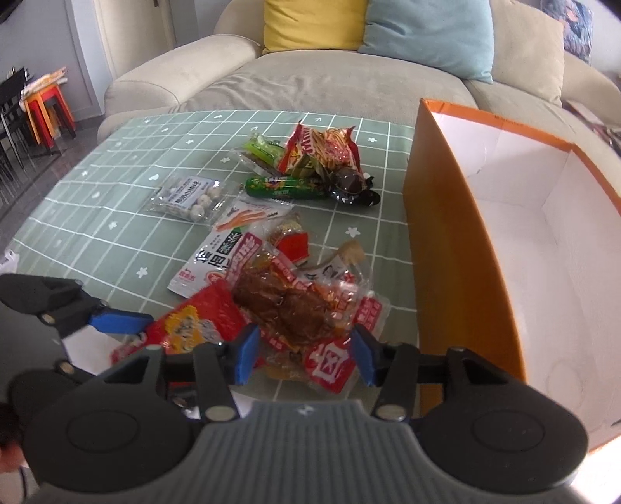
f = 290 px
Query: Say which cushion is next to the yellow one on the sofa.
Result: A light blue cushion is next to the yellow one.
Query: Determine whether the green sausage stick @ (285, 189) or the orange box @ (458, 247) is closer to the camera.
Result: the orange box
Query: How long would a straight line from the orange box @ (458, 247) to the surface at (192, 228) be? Round it.
Result: 26 centimeters
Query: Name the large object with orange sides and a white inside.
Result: An open box
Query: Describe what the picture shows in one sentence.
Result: Black robot grippers with blue tips reach toward packaged snacks on a green checked tablecloth, with an open box to the right and a sofa behind.
